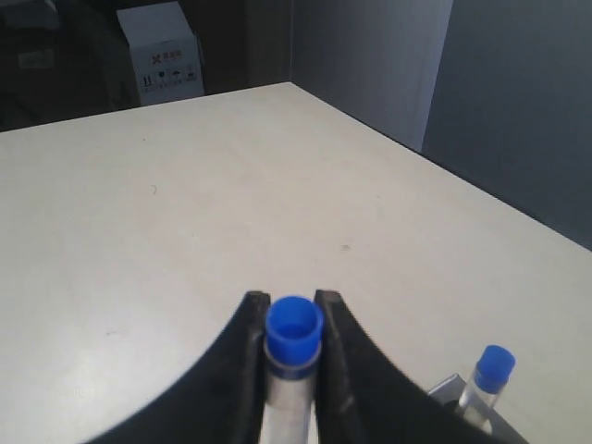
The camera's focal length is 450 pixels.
Which of the surface at (215, 354) and the surface at (353, 424) is at the front, depth-wise?
Answer: The surface at (353, 424)
Distance of the surface at (495, 162) from the lens? Roughly is fine.
Answer: 861 mm
Work out which of the surface at (71, 154) and the surface at (267, 304) is closer to the camera.
Answer: The surface at (267, 304)
Which of these two is further from the camera: the surface at (48, 372), the surface at (224, 89)?
Answer: The surface at (224, 89)
Judging from the image, how far is the surface at (224, 89) from the surface at (71, 154)? Roughly is fine.
Answer: 1205 mm
how far apart the surface at (267, 304) and the surface at (495, 162)
Roughly is fine.
Answer: 852 mm
